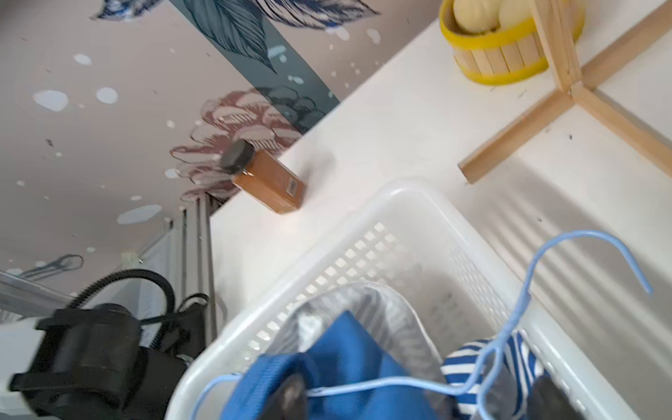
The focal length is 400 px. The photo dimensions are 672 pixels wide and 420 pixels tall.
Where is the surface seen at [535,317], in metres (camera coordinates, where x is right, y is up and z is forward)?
(0.107, -0.054, 0.202)

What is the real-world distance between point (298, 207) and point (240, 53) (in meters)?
0.243

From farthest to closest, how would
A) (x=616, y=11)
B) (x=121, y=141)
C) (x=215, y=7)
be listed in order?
(x=121, y=141) > (x=215, y=7) > (x=616, y=11)

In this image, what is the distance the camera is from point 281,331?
320 millimetres

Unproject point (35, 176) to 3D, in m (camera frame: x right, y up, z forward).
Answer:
(-0.421, 0.051, 0.665)

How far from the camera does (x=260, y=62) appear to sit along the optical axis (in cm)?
63.2

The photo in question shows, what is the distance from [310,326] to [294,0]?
1.525 ft

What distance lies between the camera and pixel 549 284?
0.302 metres

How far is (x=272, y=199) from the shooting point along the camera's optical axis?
1.794 feet

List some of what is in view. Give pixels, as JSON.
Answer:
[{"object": "pale blue hanger", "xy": [525, 293]}]

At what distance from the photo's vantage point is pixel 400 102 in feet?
1.752

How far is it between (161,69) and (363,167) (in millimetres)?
325

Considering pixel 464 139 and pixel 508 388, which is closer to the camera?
pixel 508 388

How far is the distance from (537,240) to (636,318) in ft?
0.303

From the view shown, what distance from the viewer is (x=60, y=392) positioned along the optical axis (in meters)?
0.407

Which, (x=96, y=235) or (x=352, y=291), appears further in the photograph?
(x=96, y=235)

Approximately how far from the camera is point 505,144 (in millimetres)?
375

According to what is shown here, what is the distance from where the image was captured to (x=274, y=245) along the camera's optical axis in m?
0.552
